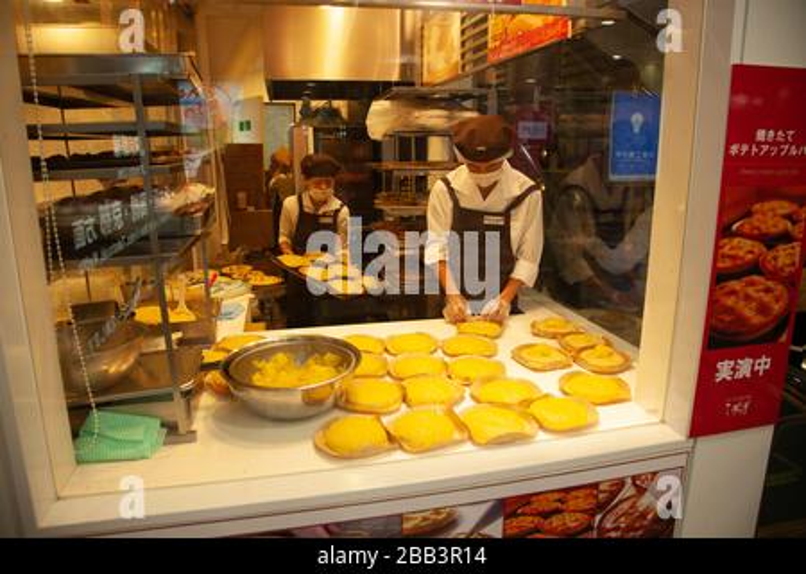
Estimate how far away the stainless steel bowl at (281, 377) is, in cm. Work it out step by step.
Edges: (220, 368), (357, 368)
True span: about 33.9 cm
Apparent span = 357 - 220 = 137 px
Focal length: about 530 px
Distance = focal length * true span / apparent span = 530 * 33.9 / 137 = 131.1 cm
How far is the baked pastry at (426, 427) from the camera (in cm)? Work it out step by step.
Edges: (390, 437), (458, 421)
True span: about 16.4 cm
Apparent span = sqrt((458 - 390)^2 + (437 - 421)^2) = 70 px
Distance = focal length * true span / apparent span = 530 * 16.4 / 70 = 124.2 cm
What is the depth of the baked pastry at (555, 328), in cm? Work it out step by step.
Edges: (530, 327), (579, 327)
True span: about 17.6 cm
Apparent span = 579 - 530 = 49 px
Distance = focal length * true span / apparent span = 530 * 17.6 / 49 = 190.4 cm
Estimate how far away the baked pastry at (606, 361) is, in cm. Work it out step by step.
Edges: (574, 355), (631, 365)
True span: about 17.5 cm
Apparent span = sqrt((631 - 574)^2 + (365 - 355)^2) = 58 px
Distance = focal length * true span / apparent span = 530 * 17.5 / 58 = 159.9 cm
